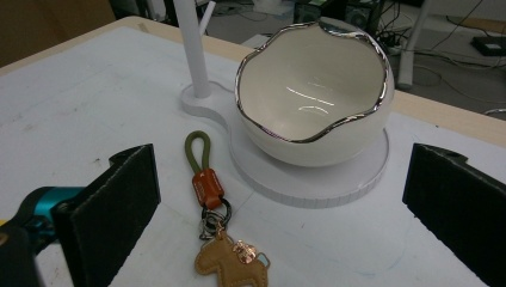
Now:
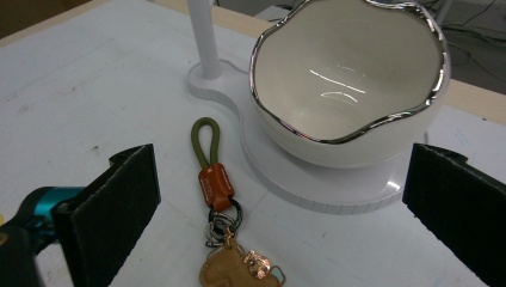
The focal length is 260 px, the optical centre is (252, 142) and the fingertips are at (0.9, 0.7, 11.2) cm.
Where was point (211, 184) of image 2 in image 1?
[203, 186]
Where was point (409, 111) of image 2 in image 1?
[363, 114]
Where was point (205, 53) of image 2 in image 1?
[197, 75]
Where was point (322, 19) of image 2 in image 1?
[293, 45]
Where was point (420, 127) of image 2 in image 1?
[375, 128]
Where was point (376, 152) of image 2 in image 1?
[341, 150]
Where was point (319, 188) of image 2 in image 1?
[297, 185]
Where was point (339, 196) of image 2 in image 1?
[315, 192]
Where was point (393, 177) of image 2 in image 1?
[358, 173]
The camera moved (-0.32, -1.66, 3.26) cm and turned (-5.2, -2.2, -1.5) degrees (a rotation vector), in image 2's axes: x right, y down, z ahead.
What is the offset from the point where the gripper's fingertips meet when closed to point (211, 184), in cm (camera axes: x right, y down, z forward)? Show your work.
Match in image 1: (203, 186)
Lens distortion: small
With the camera's turn undone = (203, 186) rotated by (5.2, 2.2, 1.5) degrees = (213, 161)
Shift in y = 161 - 184 = -23 px
Pixels from centre = 161 - 142 = 19 px
Depth = (focal length * move down - pixels from centre * move ahead) / shift = (260 * (-1.66) - 19 * 3.26) / (-23) = (-431.6 - 61.94) / (-23) = -493.54 / (-23) = 21.5 cm
Right of the camera = (x - centre x) * depth / focal length = (211 - 252) * 21.5 / 260 = -3.4 cm
Down from the camera = (y - centre y) * depth / focal length = (184 - 142) * 21.5 / 260 = 3.5 cm
Offset = (right, down, depth) - fingertips = (-3.4, 3.5, 21.5) - (0.9, 0.7, 11.2) = (-4.3, 2.8, 10.3) cm
Would closing now pinch that exact spot? no
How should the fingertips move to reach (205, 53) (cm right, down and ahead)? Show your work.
Match in image 1: (197, 75)
Lens distortion: small
With the camera's turn undone = (197, 75) rotated by (5.2, 2.2, 1.5) degrees = (208, 48)
Shift in y = 48 - 53 = -5 px, too small to triangulate
Depth by eye ~ 26.8 cm
Right of the camera = (x - centre x) * depth / focal length = (205 - 252) * 26.8 / 260 = -4.8 cm
Down from the camera = (y - centre y) * depth / focal length = (53 - 142) * 26.8 / 260 = -9.2 cm
Offset = (right, down, depth) - fingertips = (-4.8, -9.2, 26.8) - (0.9, 0.7, 11.2) = (-5.7, -9.9, 15.6) cm
Would closing now pinch that exact spot? no
